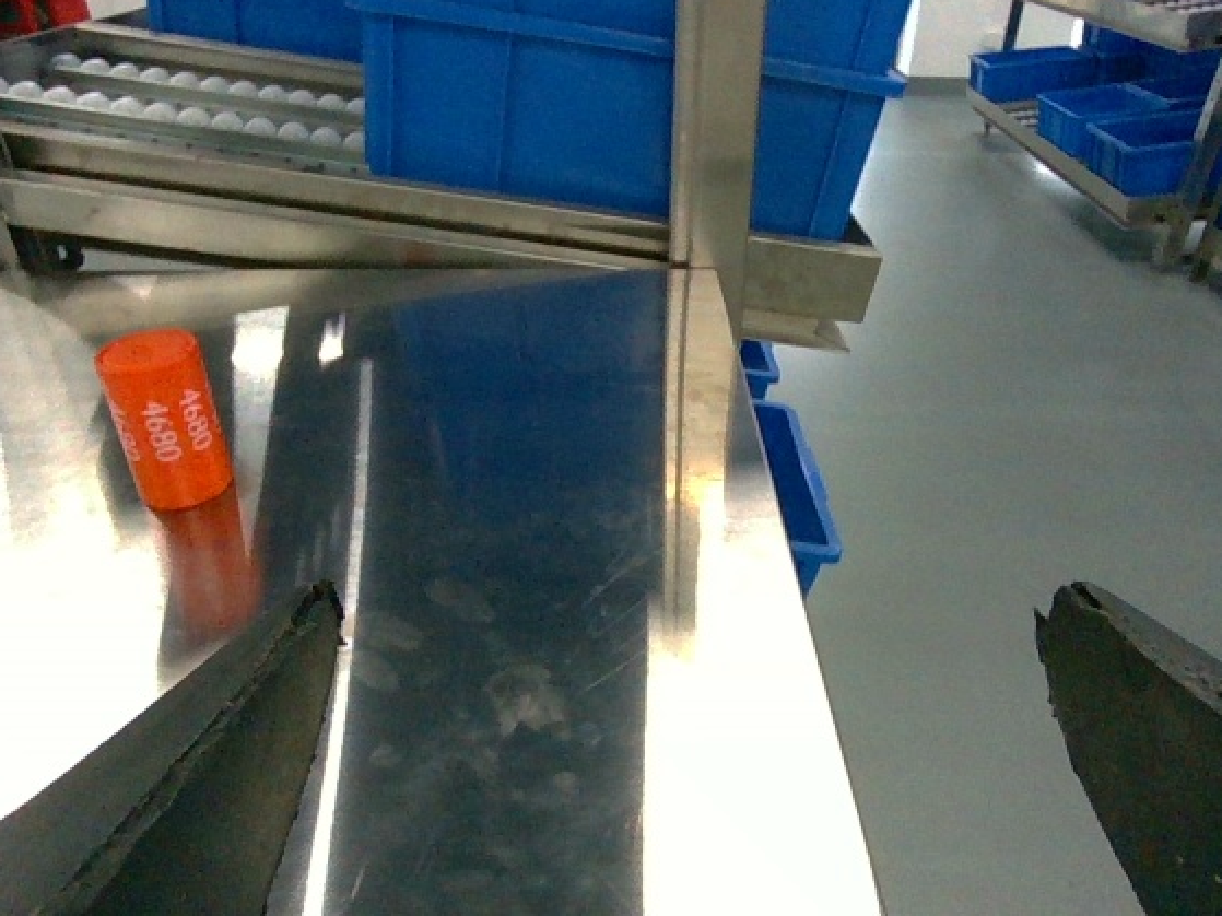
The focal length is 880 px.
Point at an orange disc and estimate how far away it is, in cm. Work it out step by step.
Location: (149, 370)
Edge pixels: (139, 334), (196, 504)
Size in the image = √((196 - 139)² + (504 - 334)²) = 179 px
True size ≈ 9.1 cm
Distance from the camera = focal length · true size / size in the image = 880 · 9.1 / 179 = 44.7 cm
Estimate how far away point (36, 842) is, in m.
0.065
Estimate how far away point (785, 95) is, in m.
0.749
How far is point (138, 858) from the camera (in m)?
0.068
